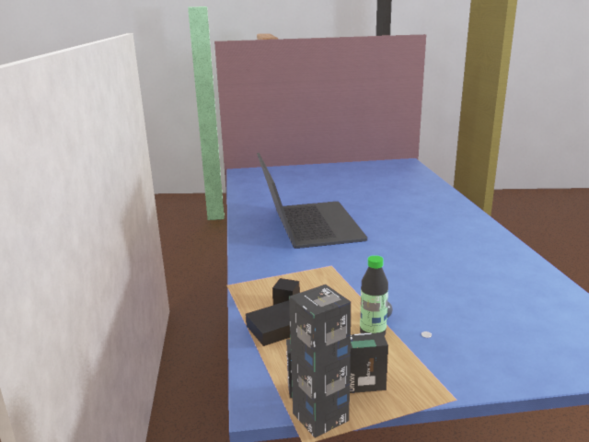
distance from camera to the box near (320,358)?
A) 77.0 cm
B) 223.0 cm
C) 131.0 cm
A
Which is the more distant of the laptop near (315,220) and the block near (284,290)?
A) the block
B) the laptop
B
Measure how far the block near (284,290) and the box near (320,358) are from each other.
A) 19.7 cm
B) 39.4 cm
B
